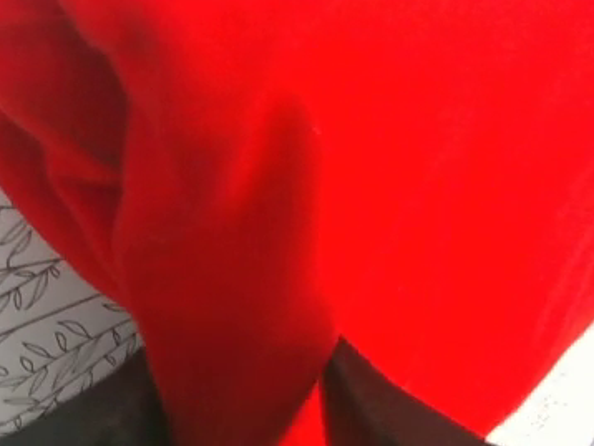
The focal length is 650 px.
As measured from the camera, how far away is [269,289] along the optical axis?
0.104m

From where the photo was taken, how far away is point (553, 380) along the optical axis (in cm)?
41.0

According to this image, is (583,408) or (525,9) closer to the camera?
(525,9)

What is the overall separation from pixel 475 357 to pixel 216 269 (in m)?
0.148

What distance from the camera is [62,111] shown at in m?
0.087

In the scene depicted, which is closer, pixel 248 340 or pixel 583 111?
pixel 248 340

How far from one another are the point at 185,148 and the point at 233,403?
1.95 inches

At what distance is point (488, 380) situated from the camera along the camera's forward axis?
0.243 meters

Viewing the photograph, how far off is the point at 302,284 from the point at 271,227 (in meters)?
0.014

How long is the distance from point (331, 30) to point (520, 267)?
0.433 feet

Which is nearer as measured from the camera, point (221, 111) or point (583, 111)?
point (221, 111)

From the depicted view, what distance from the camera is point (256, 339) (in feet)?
0.354

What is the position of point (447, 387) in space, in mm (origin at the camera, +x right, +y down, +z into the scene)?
(50, 55, 218)

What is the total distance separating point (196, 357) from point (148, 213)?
2.8 cm

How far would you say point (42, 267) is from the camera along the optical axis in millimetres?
114

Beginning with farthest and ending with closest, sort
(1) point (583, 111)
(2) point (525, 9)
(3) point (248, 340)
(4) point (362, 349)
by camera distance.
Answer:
(1) point (583, 111), (4) point (362, 349), (2) point (525, 9), (3) point (248, 340)

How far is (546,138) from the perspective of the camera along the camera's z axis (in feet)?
0.585

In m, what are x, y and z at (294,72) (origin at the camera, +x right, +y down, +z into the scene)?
(-0.001, -0.022, 0.099)

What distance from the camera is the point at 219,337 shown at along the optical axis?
0.105 metres

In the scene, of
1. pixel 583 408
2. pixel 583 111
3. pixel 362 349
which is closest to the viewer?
pixel 362 349

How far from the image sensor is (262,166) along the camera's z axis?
0.095 meters

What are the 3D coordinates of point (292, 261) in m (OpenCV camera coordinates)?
(-0.001, 0.006, 0.104)

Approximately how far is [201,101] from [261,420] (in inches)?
2.45
